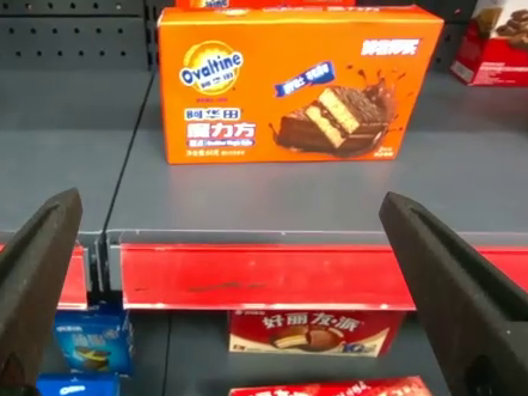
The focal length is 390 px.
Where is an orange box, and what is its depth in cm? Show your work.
Location: (292, 83)
Endpoints: (162, 86), (421, 84)
Size in pixels = sqrt((421 - 162)^2 + (86 - 84)^2) = 259 px
Physical size ≈ 17.5 cm
Distance = focal length * physical size / size in pixels = 390 * 17.5 / 259 = 26.4 cm
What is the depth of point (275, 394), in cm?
47.4
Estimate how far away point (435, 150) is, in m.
0.322
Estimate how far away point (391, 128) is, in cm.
28.8
